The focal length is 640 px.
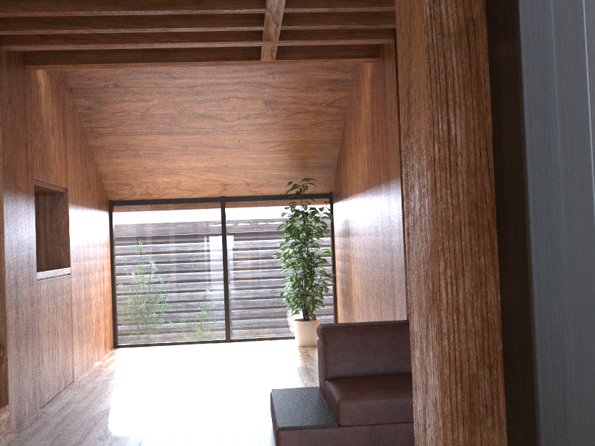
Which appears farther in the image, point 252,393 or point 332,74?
point 332,74

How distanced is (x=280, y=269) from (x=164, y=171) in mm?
1617

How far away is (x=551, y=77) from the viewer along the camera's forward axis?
50 cm

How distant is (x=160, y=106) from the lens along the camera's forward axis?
18.4 feet

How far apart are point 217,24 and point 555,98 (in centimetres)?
337

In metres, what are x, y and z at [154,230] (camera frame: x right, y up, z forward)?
(-1.52, -0.08, 6.79)

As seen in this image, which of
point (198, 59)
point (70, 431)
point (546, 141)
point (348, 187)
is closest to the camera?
point (546, 141)

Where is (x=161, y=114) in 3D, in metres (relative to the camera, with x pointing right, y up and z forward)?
(-1.22, 0.97, 5.70)

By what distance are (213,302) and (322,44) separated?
3575 millimetres

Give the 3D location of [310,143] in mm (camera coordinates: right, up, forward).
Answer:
(125, 770, 6209)

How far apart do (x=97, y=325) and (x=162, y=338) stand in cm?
92

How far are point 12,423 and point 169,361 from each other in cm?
214

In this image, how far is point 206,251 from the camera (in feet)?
22.4

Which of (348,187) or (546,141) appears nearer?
(546,141)

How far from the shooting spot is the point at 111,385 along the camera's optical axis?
4913 mm

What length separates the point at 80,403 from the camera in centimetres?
436

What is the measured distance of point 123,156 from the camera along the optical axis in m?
6.15

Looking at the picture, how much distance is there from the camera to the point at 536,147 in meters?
0.50

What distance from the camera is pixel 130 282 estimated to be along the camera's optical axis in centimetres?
675

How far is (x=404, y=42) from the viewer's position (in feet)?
2.05

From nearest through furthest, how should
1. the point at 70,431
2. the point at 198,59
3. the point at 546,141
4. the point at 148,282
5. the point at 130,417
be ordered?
the point at 546,141 → the point at 70,431 → the point at 130,417 → the point at 198,59 → the point at 148,282

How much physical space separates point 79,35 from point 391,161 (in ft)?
6.83
